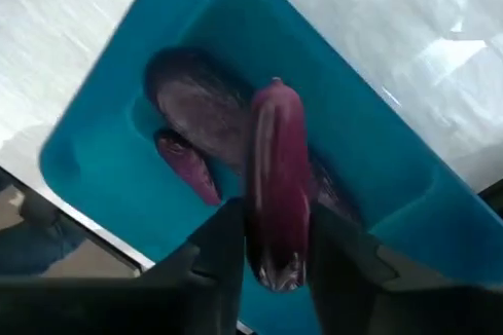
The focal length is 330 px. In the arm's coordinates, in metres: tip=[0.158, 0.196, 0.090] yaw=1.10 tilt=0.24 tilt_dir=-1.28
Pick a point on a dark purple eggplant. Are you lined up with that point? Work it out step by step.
Dark purple eggplant: at (278, 182)
Where the gripper would land: (275, 209)
Error right in the image: about 0.000 m
Error up in the image: about 0.019 m
Image right, in the arm's axes = (cos(yaw), sin(yaw)) = (cos(1.10), sin(1.10)) = (0.454, 0.891)
Image up, in the arm's axes = (-sin(yaw), cos(yaw)) = (-0.891, 0.454)
Move = error right * image right + error up * image up = 0.000 * (0.454, 0.891) + 0.019 * (-0.891, 0.454) = (-0.017, 0.009) m
Goal = tip + move = (0.158, 0.196) + (-0.017, 0.009) = (0.141, 0.205) m
Length of the move = sqrt((-0.017)^2 + 0.009^2) = 0.019 m
Lined up (within 0.02 m)? 0.019 < 0.02, so yes
